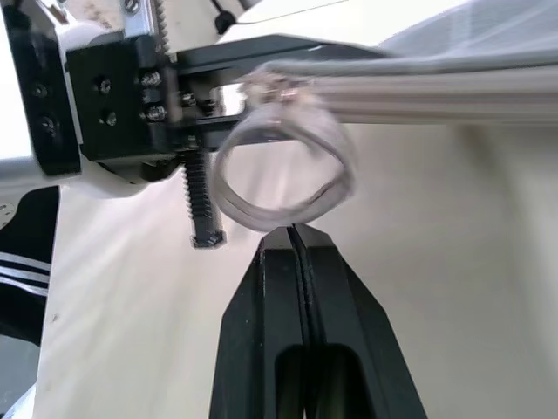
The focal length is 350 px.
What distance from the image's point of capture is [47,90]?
0.327 ft

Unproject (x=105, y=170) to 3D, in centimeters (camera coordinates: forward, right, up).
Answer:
(11.7, -5.7, 1.3)

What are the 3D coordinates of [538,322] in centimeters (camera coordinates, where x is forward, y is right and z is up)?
(10.6, 8.2, -3.5)

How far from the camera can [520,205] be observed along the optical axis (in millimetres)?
131

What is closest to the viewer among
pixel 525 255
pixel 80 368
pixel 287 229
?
pixel 287 229

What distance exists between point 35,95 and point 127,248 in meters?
0.212

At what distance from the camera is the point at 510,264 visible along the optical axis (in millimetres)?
120

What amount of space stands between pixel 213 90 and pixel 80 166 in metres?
0.051

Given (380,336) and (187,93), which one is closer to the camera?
(380,336)

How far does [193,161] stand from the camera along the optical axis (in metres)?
0.128

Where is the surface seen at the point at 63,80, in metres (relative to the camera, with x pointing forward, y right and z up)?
(0.102, -0.063, 0.038)

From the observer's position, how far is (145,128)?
10.3 cm

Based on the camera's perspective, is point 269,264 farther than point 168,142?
No

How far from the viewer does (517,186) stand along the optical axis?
0.135 m

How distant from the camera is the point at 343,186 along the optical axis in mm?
87

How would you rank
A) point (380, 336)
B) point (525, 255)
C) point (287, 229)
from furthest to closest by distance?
1. point (525, 255)
2. point (287, 229)
3. point (380, 336)

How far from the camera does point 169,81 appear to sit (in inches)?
4.13

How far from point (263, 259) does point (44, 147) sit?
76 mm

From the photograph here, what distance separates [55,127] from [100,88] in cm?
1.8

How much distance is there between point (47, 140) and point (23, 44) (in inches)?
1.04

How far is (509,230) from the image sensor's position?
128 millimetres

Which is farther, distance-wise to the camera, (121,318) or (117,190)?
(121,318)
